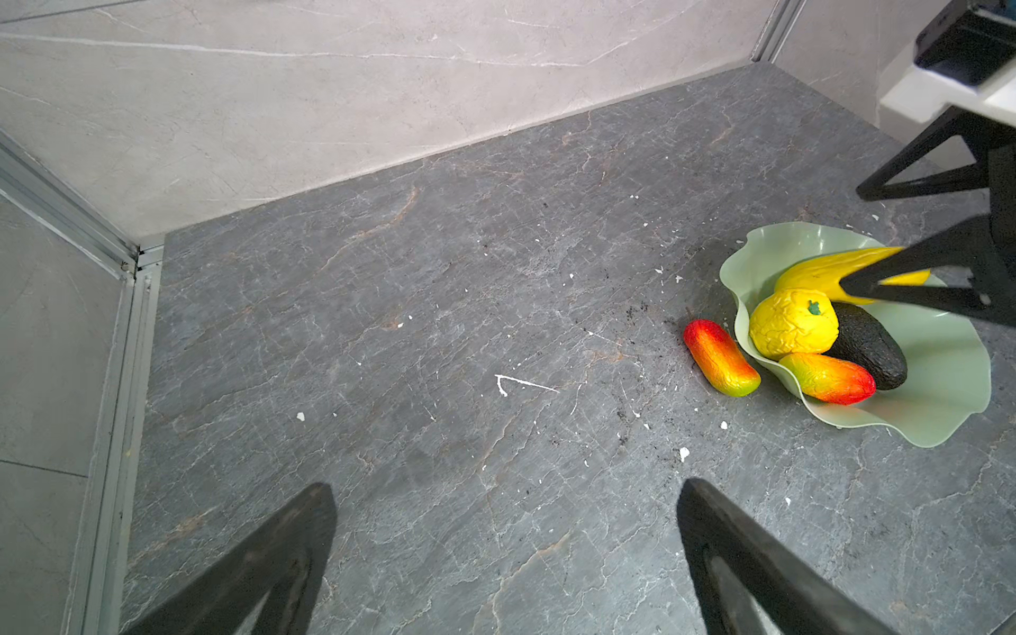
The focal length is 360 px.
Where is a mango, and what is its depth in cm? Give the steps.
Position in the image: (710, 345)
Edges: (702, 371), (736, 345)
Span in the image = sqrt((736 - 702)**2 + (371 - 345)**2) = 43 px
Actual span ~ 4.4 cm
Distance = focal length * actual span / span in the image = 360 * 4.4 / 43 = 36.8 cm
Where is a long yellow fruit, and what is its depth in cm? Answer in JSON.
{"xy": [816, 274], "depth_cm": 37.4}
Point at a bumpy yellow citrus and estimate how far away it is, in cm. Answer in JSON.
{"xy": [795, 325], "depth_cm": 34.8}
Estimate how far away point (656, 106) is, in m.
0.646
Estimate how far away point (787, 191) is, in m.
0.525
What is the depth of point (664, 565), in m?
0.295
